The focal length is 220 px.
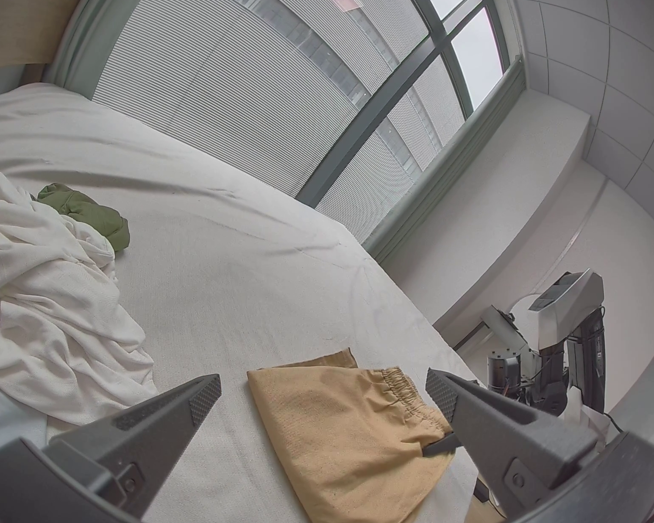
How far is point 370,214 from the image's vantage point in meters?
1.81

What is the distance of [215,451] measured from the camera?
0.15 m

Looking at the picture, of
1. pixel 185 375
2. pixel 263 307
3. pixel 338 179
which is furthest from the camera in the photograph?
pixel 338 179

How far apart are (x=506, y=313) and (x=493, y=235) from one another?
90.3cm

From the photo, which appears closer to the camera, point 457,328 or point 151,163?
point 151,163

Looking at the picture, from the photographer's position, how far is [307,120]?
3.843 feet

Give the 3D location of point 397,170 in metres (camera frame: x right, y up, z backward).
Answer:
(0.561, 0.725, -1.641)

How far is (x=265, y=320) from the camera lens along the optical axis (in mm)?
343

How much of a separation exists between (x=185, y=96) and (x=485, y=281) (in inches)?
101.85

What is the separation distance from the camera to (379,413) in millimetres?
267

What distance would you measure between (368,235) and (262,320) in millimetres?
1714

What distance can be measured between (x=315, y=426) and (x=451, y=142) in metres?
2.14

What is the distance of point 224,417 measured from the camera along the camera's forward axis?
7.26 inches

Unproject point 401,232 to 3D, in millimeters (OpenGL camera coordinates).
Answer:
(686, 272, -1970)

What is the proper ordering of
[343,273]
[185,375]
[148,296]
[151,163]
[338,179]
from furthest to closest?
1. [338,179]
2. [343,273]
3. [151,163]
4. [148,296]
5. [185,375]

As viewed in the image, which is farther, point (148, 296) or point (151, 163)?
point (151, 163)

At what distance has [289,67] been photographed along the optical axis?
91.7cm

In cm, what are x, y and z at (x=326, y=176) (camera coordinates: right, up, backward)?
(-0.1, 55.1, -138.6)

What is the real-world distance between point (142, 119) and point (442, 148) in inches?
83.26

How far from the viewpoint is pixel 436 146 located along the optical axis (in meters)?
1.68

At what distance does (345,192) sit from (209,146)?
0.94 metres

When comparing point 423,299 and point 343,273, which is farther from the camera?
point 423,299

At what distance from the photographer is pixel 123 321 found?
15.7cm
